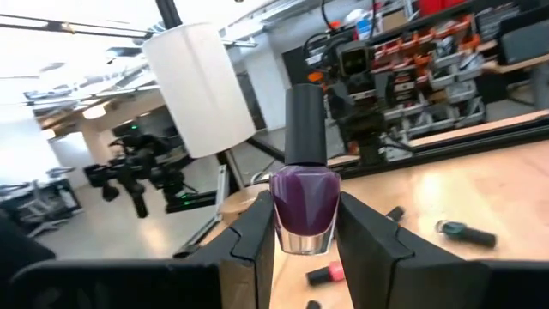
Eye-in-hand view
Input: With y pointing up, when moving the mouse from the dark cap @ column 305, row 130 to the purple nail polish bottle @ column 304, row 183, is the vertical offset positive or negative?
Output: negative
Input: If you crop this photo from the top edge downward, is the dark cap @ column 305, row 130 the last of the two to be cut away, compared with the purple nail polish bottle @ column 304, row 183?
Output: no
